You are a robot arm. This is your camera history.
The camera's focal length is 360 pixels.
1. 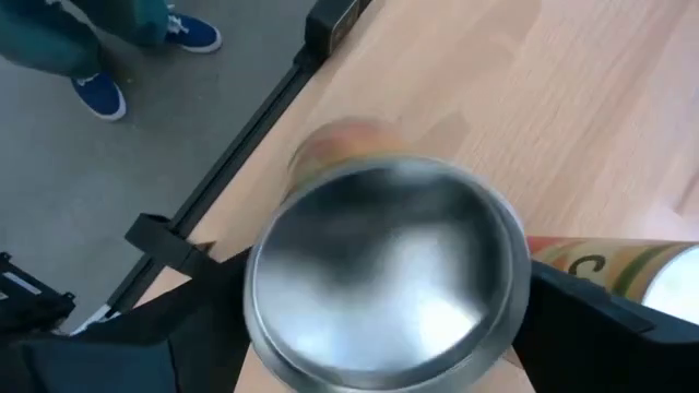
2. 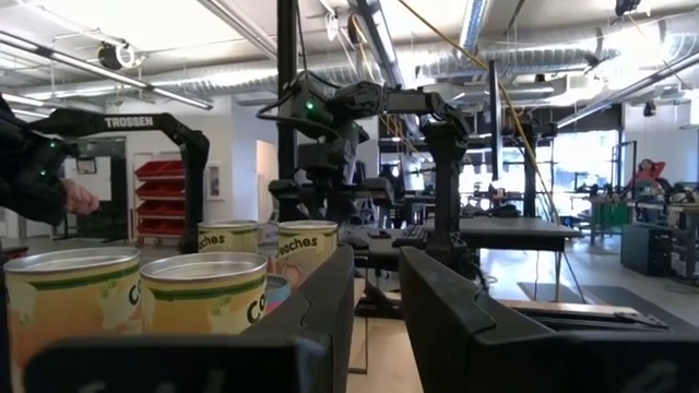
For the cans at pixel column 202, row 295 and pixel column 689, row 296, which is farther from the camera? pixel column 689, row 296
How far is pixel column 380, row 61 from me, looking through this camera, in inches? 141.0 inches
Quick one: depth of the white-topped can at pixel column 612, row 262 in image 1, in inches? 4.7 inches
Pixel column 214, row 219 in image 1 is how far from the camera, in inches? 12.1 inches
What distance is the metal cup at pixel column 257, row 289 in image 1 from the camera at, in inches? 3.1 inches
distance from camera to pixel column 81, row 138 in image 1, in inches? 41.4 inches
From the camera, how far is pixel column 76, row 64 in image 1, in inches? 37.3 inches
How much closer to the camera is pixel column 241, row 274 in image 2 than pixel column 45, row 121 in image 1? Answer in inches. 33.5 inches
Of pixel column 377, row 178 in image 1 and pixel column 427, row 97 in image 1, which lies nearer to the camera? pixel column 377, row 178 in image 1
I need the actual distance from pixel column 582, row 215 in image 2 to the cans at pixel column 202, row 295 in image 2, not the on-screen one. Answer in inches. 250.1 inches
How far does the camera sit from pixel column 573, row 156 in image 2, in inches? 215.8 inches
